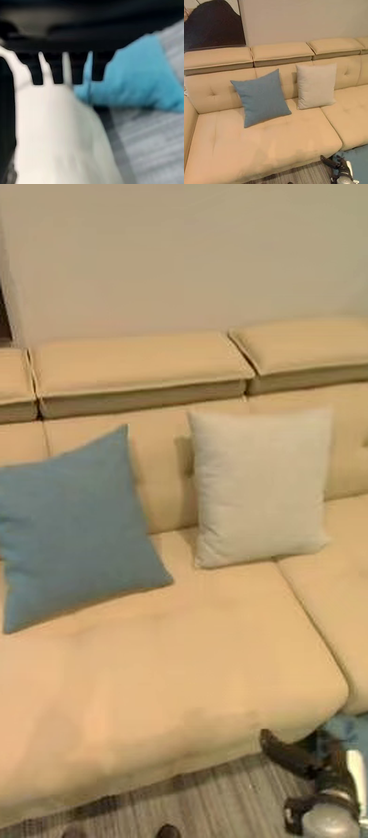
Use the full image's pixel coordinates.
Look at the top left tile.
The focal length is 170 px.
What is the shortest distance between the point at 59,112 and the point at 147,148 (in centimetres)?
34.5

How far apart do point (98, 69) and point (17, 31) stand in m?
0.071

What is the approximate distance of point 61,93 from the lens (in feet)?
1.454

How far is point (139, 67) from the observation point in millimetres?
562

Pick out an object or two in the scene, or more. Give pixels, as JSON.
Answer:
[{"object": "blue cushion", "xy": [136, 80]}]

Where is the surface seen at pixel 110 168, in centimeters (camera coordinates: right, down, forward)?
(4.7, 20.1, 46.7)

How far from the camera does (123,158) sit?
0.614 m

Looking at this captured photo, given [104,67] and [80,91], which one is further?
[80,91]

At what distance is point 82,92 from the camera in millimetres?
488

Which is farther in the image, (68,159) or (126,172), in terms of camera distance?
(126,172)

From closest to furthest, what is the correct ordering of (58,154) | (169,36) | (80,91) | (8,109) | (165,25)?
(165,25), (8,109), (58,154), (80,91), (169,36)

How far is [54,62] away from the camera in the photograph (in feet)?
0.356

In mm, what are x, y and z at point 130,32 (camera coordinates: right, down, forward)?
(14, -22, 65)

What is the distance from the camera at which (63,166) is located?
32.8cm

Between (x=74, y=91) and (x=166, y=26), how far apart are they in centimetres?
43.2

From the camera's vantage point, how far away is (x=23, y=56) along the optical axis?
102mm

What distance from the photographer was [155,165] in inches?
21.99

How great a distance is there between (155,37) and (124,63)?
0.771 feet
